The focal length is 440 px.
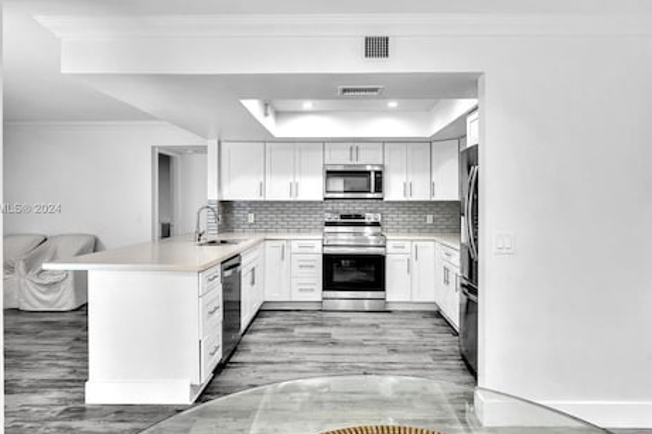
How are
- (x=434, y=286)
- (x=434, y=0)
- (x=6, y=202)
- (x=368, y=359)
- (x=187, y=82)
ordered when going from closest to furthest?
(x=434, y=0) → (x=187, y=82) → (x=368, y=359) → (x=434, y=286) → (x=6, y=202)

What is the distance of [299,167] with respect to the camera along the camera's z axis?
5679mm

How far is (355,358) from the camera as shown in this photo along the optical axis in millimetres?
3694

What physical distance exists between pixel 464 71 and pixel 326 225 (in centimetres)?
353

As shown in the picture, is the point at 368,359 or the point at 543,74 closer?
the point at 543,74

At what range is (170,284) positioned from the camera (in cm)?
295

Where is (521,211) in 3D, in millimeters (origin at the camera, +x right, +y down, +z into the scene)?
(1170, -35, 2633)

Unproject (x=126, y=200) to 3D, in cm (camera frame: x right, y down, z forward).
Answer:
(-270, -23, 604)

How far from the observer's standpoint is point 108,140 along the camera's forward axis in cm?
602

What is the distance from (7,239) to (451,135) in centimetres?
563

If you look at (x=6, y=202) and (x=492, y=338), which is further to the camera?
(x=6, y=202)

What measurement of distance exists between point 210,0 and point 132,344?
2.18 meters

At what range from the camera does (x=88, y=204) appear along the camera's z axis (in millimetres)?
6053

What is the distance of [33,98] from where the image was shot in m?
4.71

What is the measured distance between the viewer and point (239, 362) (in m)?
3.62

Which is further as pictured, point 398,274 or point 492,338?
point 398,274

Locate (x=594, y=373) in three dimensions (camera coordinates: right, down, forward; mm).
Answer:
(1603, 935, 2633)

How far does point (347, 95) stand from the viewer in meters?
3.23

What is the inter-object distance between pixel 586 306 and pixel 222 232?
4322 millimetres

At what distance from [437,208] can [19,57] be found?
186 inches

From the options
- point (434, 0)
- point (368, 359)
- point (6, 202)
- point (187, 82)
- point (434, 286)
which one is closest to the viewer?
point (434, 0)

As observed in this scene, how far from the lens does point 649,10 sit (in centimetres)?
242

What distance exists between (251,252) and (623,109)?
3414 mm
